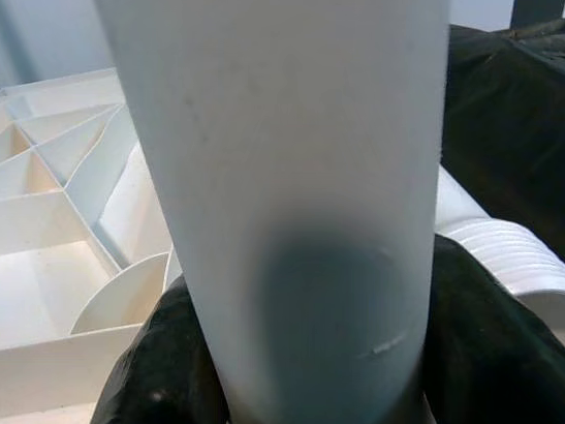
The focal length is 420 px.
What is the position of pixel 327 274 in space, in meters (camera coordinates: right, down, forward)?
(0.006, 0.008, 0.052)

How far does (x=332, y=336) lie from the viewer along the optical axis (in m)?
0.055

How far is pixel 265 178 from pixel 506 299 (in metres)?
0.040

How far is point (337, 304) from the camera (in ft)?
0.174

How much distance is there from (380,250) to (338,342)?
13mm

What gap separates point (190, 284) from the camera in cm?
6.1

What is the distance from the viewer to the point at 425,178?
0.055 meters

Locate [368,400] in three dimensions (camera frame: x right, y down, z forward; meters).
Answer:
(0.012, 0.027, 0.060)

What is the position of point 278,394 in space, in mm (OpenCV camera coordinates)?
(-1, 26, 59)

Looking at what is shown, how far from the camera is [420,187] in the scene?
0.055 meters

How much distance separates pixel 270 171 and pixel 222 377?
0.033 meters

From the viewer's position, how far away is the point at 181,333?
0.060 meters

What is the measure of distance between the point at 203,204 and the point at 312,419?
3.5cm

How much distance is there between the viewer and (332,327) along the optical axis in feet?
0.177

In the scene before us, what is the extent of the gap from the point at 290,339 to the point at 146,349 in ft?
0.070

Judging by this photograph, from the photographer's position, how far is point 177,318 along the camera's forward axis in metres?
0.063

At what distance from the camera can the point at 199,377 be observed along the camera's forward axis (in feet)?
0.188
